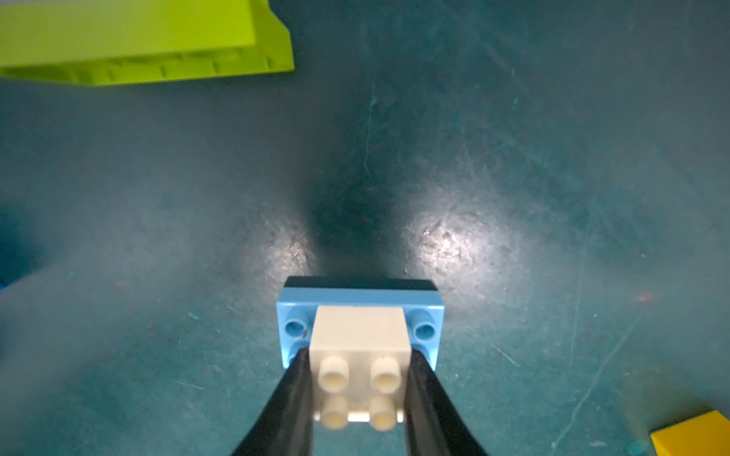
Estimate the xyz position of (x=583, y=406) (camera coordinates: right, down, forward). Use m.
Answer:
(0.103, 0.080, 0.118)

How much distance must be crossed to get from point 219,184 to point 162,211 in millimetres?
23

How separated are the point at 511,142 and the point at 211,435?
0.595 ft

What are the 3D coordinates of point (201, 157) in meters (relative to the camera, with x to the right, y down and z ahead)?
(-0.050, -0.019, 0.080)

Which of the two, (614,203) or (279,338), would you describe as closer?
(614,203)

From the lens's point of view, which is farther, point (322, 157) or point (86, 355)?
point (86, 355)

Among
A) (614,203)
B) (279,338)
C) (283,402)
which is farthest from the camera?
(279,338)

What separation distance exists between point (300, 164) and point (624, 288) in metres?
0.13

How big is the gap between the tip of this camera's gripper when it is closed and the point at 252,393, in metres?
0.06

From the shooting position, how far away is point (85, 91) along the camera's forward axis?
74 mm

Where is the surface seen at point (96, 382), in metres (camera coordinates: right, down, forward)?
(-0.121, 0.069, 0.117)

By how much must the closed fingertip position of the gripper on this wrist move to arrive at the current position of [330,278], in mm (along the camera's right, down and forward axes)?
(-11, -31, 0)

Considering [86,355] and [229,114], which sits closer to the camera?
[229,114]

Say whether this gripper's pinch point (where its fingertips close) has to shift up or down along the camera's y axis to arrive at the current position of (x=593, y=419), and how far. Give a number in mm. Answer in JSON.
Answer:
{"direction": "down", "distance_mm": 38}

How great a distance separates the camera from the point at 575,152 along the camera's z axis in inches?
3.09

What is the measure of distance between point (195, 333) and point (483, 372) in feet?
0.41

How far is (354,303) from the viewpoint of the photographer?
3.56 inches

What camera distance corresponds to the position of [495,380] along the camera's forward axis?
0.11 metres

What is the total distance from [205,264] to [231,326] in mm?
28

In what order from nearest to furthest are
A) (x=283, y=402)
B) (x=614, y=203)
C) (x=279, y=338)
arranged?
(x=283, y=402) → (x=614, y=203) → (x=279, y=338)

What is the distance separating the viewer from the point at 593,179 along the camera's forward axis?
0.08 m

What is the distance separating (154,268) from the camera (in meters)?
0.10

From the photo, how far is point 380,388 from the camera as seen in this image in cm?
7.2

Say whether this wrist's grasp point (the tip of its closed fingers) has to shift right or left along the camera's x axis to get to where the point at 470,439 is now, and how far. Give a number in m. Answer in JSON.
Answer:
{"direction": "right", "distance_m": 0.022}

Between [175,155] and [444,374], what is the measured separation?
13.0 cm

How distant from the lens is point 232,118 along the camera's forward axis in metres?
0.08

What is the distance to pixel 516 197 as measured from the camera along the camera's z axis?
0.275ft
